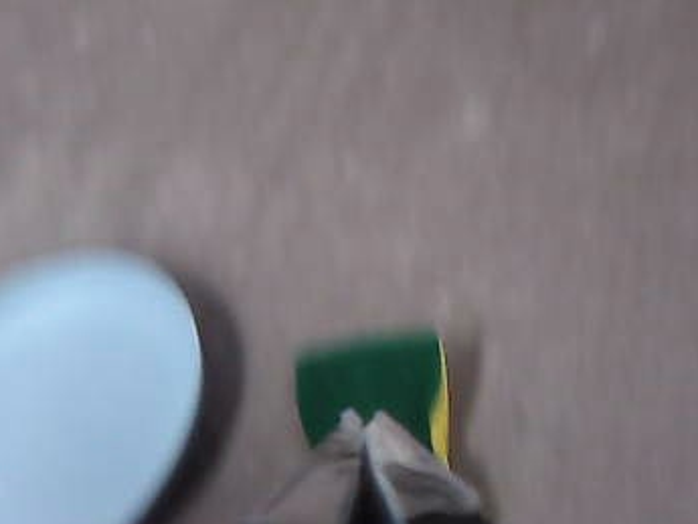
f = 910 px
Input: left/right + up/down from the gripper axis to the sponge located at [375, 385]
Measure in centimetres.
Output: The alignment correction needed for the sponge located at [375, 385] in the end effector's frame is 0.5 cm to the right and 11.4 cm down.
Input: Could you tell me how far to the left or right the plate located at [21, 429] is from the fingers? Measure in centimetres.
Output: Roughly 18.0 cm to the left for the plate located at [21, 429].
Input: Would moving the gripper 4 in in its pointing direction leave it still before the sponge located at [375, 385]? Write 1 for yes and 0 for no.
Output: 1
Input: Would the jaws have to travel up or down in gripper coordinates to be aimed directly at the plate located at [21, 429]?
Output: In the gripper's frame, the vertical direction toward the plate located at [21, 429] is down.
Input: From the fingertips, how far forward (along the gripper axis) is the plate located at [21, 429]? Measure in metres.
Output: 0.301 m forward.
